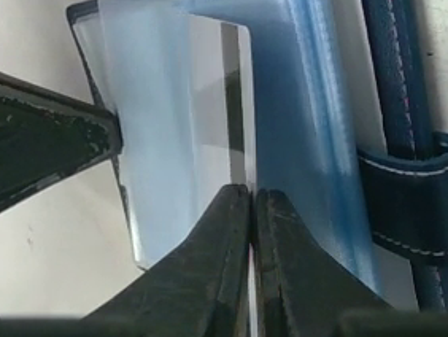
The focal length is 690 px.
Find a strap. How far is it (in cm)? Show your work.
Location: (417, 191)
Endpoints: (412, 161), (433, 264)
Apparent size = √((433 − 412)² + (264 − 161)²) = 105 px
Physical size ≈ 2.2 cm
Distance from the camera = focal length × physical size ÷ apparent size = 690 × 2.2 ÷ 105 = 14.5 cm
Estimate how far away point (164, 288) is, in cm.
8.8
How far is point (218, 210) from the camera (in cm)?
12.4
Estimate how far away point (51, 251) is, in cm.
37.7
